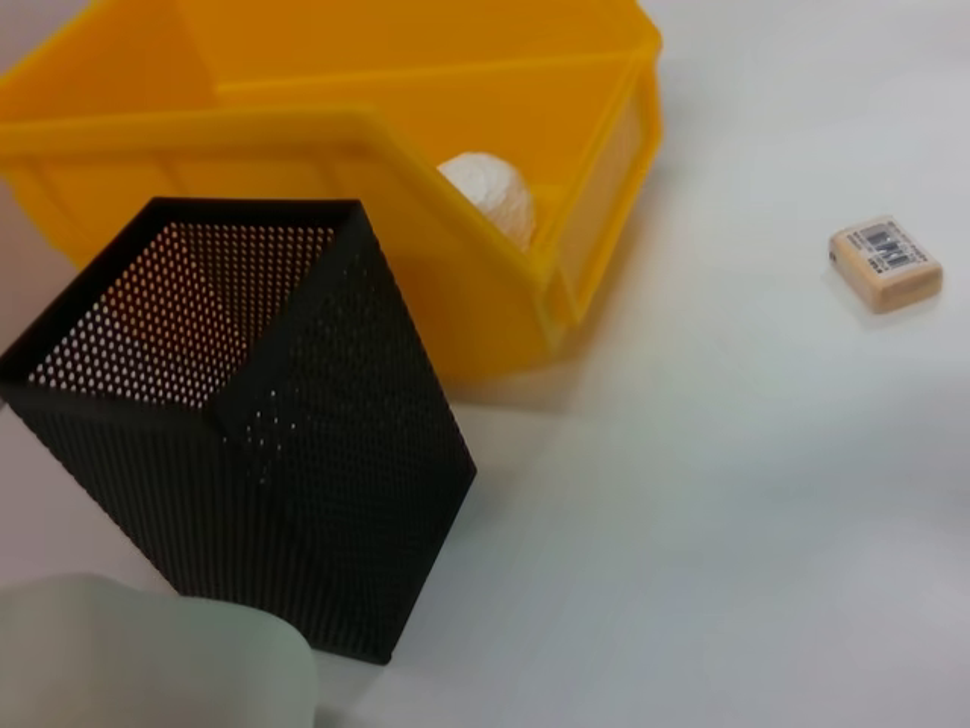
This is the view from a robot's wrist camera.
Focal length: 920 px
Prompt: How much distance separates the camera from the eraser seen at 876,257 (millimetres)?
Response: 302 millimetres.

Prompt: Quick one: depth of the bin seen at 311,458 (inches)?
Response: 8.7 inches.

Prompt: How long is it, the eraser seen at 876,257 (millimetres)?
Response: 33 millimetres.

